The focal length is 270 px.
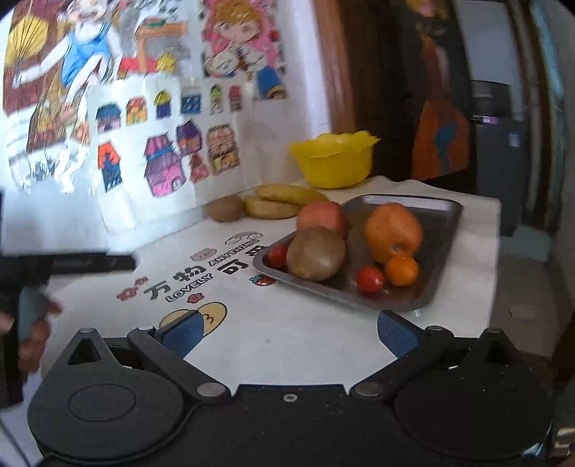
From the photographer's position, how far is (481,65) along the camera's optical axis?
1395 mm

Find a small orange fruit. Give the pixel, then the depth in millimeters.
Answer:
(401, 269), 244 millimeters

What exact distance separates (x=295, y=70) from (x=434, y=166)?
0.708m

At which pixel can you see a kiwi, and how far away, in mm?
[316,253], 263 mm

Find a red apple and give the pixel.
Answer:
(322, 216)

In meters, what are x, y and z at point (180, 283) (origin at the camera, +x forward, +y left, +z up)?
(0.309, 0.136, -0.045)

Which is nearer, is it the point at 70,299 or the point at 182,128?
the point at 70,299

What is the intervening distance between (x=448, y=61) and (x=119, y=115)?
1306 millimetres

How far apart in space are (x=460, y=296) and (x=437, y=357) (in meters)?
0.196

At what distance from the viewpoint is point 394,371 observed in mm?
62

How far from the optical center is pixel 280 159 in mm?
661

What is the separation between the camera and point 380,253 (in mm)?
272

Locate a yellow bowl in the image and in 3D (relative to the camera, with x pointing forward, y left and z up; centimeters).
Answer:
[334,158], at (53.0, -9.0, 18.3)

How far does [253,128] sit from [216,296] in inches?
17.39

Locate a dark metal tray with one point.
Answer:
(446, 216)

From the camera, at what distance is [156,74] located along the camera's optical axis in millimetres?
367

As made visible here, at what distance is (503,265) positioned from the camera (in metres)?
1.248

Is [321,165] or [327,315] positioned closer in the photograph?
[327,315]

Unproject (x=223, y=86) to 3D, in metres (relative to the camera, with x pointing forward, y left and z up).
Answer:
(0.478, 0.141, 0.336)

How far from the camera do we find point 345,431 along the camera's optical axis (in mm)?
43

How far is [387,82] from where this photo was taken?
723 mm
